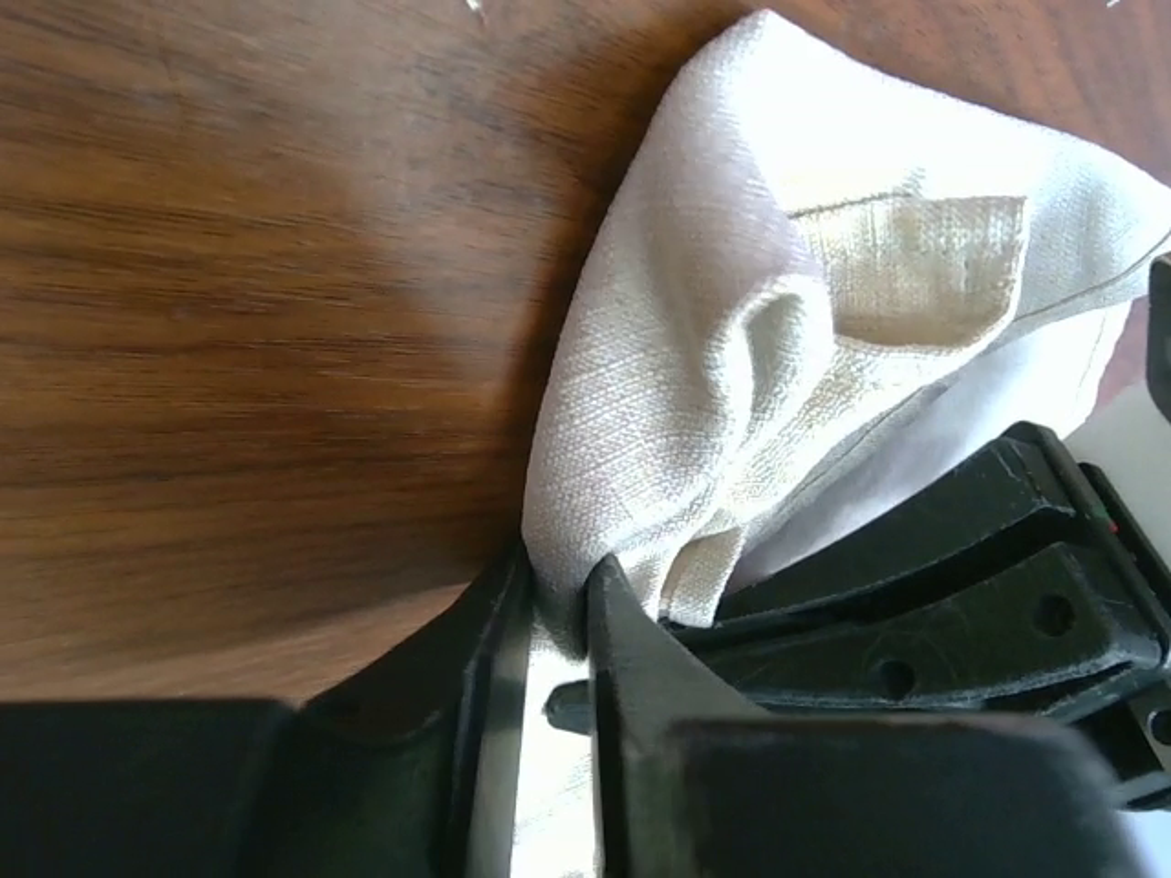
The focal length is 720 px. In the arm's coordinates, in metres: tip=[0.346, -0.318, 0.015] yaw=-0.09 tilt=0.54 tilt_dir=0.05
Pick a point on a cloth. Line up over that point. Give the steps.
Cloth: pixel (827, 236)
Where the gripper would land: (558, 562)
Gap right in the picture: about 0.059 m
Gap up in the picture: about 0.058 m
Picture right, in the arm's axes = (cos(yaw), sin(yaw)) = (cos(-0.09), sin(-0.09)) = (0.996, -0.090)
Picture up, in the arm's axes = (-sin(yaw), cos(yaw)) = (0.090, 0.996)
Move = gap right * picture right + gap up * picture up = 0.059 * (0.996, -0.090) + 0.058 * (0.090, 0.996) = (0.064, 0.052) m
Goal = tip + move = (0.346, -0.318) + (0.064, 0.052) = (0.410, -0.266) m
Distance to move = sqrt(0.064^2 + 0.052^2) = 0.082 m
Already lined up (within 0.02 m)? 0.082 >= 0.02, so no
